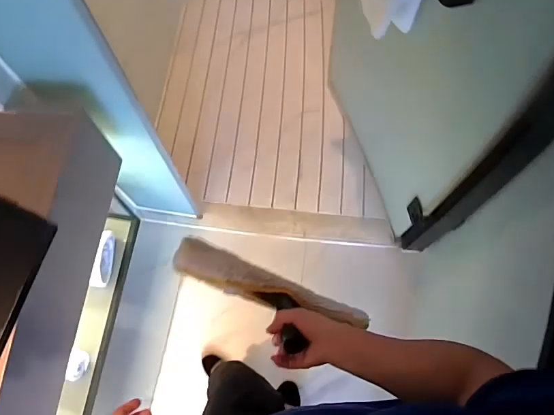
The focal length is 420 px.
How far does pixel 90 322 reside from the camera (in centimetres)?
99.8

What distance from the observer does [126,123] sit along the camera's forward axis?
0.785 m

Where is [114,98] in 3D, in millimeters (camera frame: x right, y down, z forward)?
(-296, -201, 710)

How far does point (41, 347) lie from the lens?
0.581 metres

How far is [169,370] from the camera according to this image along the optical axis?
48.79 inches

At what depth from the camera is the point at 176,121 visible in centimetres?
154.2

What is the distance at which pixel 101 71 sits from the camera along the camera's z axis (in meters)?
0.630

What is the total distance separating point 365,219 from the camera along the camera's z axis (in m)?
1.430

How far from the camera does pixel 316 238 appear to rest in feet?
4.565

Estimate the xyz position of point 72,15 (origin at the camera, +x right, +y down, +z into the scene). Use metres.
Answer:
(-0.277, -0.269, 0.490)

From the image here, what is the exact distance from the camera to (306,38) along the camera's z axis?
1.663 meters

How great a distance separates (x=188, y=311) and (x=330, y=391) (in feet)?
1.737

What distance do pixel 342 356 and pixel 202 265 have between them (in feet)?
0.834

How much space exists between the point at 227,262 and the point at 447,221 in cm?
74.7

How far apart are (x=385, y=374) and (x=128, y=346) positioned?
1048 mm

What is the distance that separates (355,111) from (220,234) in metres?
0.658

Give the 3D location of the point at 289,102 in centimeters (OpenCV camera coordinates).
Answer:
(5.5, -39.1, 156.4)

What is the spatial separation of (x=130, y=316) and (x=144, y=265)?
7.09 inches
